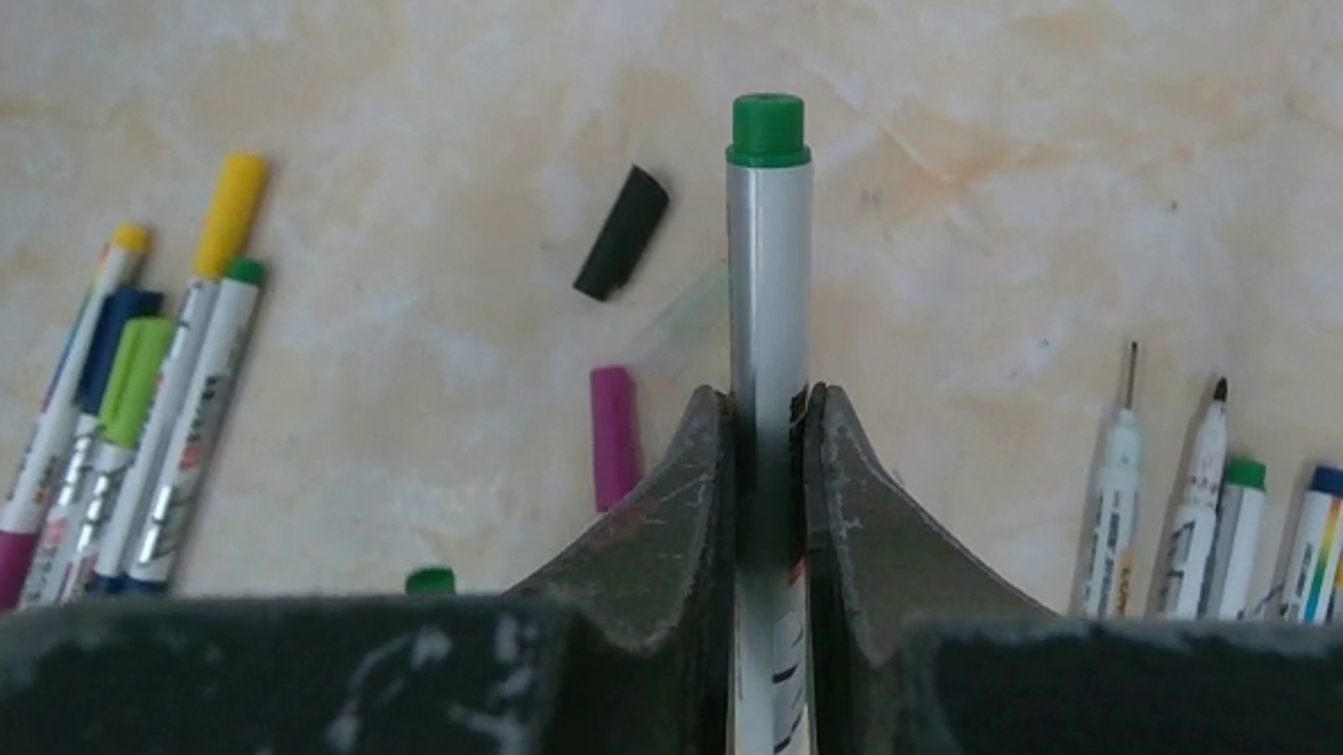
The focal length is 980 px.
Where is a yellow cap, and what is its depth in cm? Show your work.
Location: (243, 171)
Edges: (211, 277), (249, 154)
Apparent size = sqrt((249 - 211)**2 + (277 - 154)**2) = 129 px
Real size ~ 4.1 cm
Depth = focal length * real size / apparent size = 980 * 4.1 / 129 = 31.1 cm
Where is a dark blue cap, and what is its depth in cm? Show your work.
Location: (137, 302)
Edges: (75, 398), (142, 288)
Apparent size = sqrt((142 - 75)**2 + (398 - 288)**2) = 129 px
Real size ~ 4.0 cm
Depth = focal length * real size / apparent size = 980 * 4.0 / 129 = 30.4 cm
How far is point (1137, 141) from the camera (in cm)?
28.8
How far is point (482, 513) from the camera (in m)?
0.289
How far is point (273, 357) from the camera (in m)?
0.308
